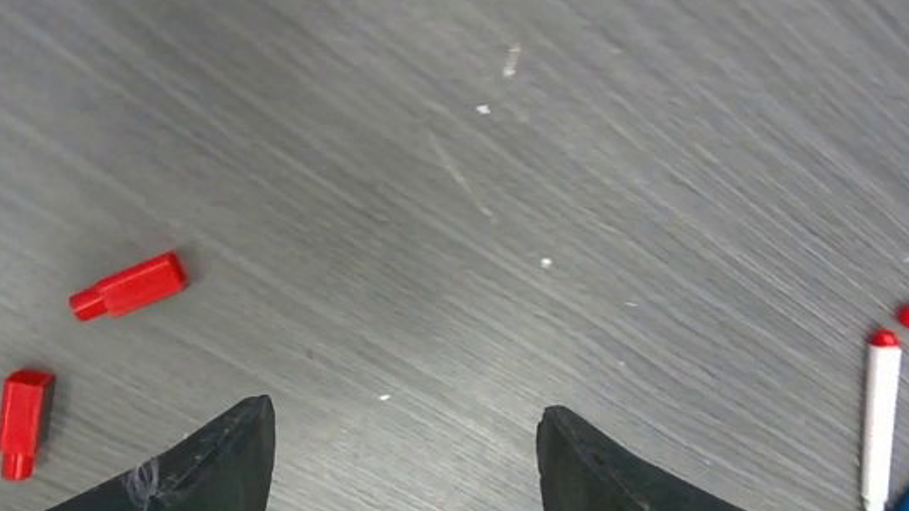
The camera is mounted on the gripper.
side-to-side offset of the white pen near (884,351) from fingertips
[A] 7.3 inches to the right [B] 7.3 inches to the left
Answer: A
Advance the TCP 2 inches along its approach direction: would it remain short of the white pen near (884,351)?
[A] No [B] Yes
Answer: B
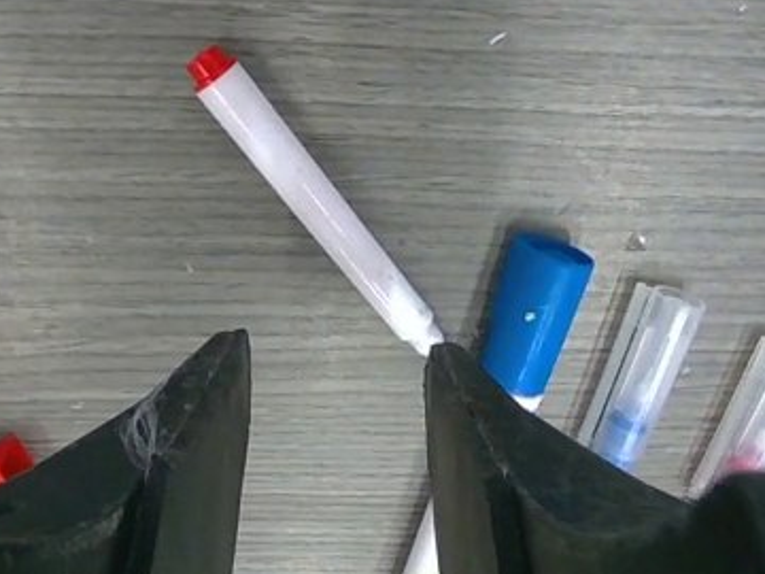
side-to-side offset of the pen near (659,328) from fingertips
[A] 2.8 inches to the right [B] 2.8 inches to the left
Answer: A
Advance the TCP 0.74 inches along its approach direction: would it remain short of the small red cap near (215,62)?
[A] No [B] Yes
Answer: B
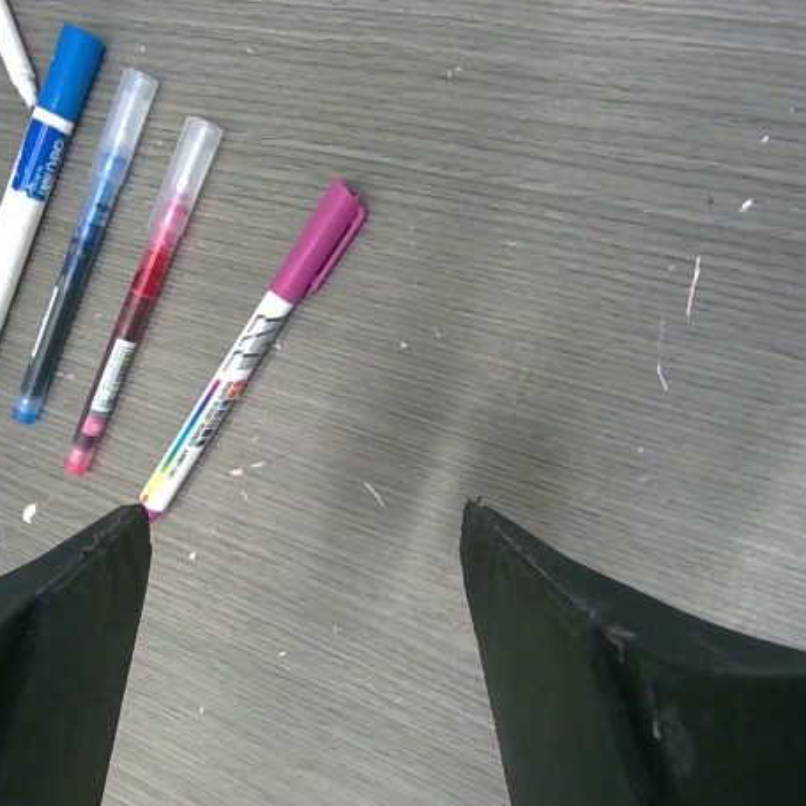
side-to-side offset of the white pen near (25,71) from fingertips
[A] 4.2 inches to the left [B] 4.2 inches to the right
Answer: A
Advance the TCP 3 inches along its approach direction: would it remain short of the white pen near (25,71)?
[A] Yes [B] No
Answer: A
